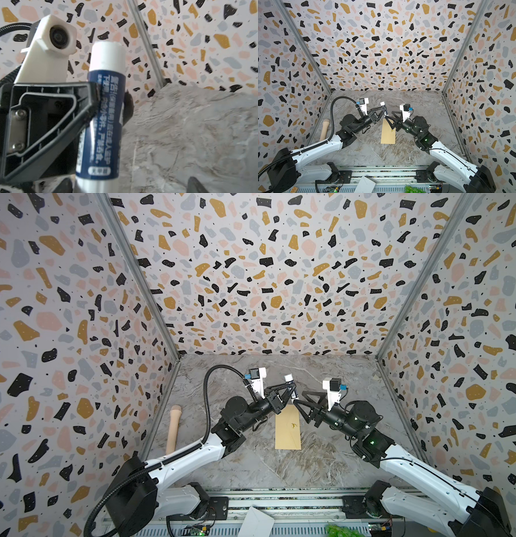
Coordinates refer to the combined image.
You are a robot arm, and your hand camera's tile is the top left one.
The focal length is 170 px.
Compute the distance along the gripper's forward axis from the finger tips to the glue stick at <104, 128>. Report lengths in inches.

About 0.5 inches

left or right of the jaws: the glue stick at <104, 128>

Left

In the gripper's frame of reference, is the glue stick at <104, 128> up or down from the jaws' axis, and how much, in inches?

Up: 1.1 inches

